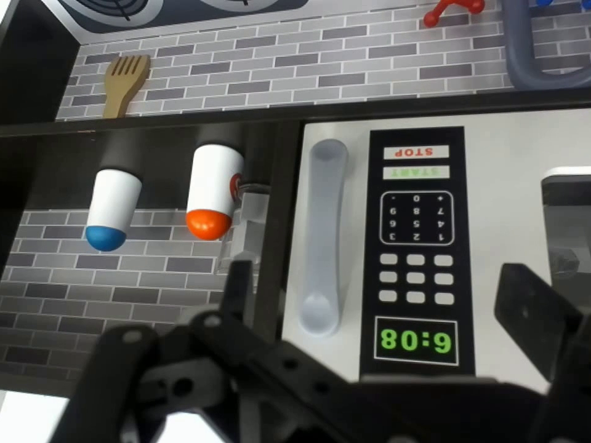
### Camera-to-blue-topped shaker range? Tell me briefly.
32.9 cm or so.

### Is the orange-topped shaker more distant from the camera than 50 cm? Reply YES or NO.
NO

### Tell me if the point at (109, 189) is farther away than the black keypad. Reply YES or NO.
YES

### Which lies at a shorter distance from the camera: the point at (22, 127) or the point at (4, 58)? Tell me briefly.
That's the point at (22, 127).

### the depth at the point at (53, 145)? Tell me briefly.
Depth: 31.2 cm.

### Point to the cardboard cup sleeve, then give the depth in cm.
This photo doesn't show any cardboard cup sleeve.

